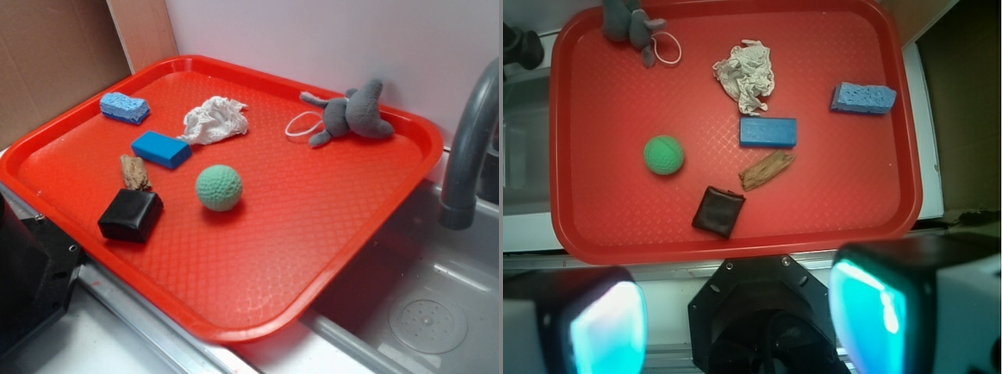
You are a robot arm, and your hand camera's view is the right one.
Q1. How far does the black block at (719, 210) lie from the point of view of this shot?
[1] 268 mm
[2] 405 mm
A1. 1

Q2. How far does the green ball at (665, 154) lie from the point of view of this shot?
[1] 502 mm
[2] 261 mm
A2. 2

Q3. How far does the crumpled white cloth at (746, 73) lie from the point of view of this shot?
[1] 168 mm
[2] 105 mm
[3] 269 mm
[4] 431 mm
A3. 3

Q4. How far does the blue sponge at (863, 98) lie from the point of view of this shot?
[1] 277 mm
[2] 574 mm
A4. 1

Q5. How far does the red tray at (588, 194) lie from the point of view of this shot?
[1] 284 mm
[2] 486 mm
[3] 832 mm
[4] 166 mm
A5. 1

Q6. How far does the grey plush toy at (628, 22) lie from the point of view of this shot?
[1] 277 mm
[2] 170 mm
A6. 1

